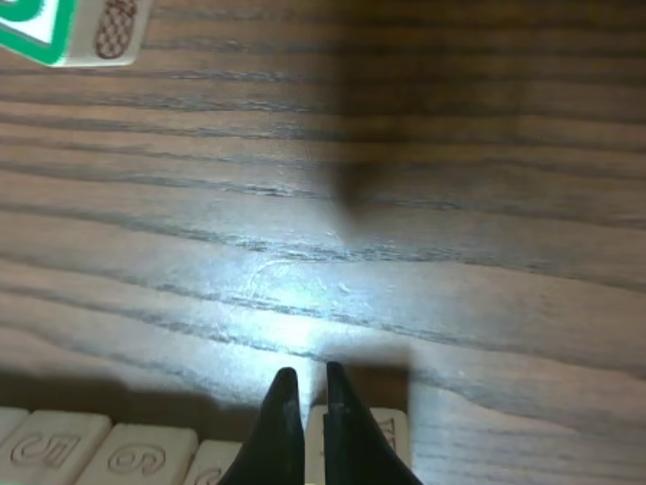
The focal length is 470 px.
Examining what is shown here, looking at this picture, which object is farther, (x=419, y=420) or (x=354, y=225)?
(x=419, y=420)

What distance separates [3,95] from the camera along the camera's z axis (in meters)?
0.119

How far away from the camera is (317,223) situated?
4.88 inches

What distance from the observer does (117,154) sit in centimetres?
12.2

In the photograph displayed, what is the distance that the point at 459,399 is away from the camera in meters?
0.139

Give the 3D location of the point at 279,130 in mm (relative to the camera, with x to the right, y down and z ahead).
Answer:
(-11, -28, 116)

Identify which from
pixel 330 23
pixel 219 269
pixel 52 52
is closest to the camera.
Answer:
pixel 52 52

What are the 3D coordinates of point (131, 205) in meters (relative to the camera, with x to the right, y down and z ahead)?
(-0.053, -0.010, 0.127)

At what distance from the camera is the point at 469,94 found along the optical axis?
4.29 inches

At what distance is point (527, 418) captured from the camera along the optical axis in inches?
5.49

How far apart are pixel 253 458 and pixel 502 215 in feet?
0.281

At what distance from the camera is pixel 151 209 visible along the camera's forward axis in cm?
12.7

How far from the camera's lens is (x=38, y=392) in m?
0.155

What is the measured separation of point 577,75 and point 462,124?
0.086 ft

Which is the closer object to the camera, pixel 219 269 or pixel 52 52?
pixel 52 52

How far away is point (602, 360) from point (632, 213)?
0.137ft

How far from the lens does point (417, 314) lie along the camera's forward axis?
13.1 cm

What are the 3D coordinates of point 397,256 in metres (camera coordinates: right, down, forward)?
(0.020, 0.004, 0.125)

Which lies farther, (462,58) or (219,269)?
(219,269)

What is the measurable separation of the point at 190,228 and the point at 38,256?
5.1 centimetres

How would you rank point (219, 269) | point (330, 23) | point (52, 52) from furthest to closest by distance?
point (219, 269), point (330, 23), point (52, 52)
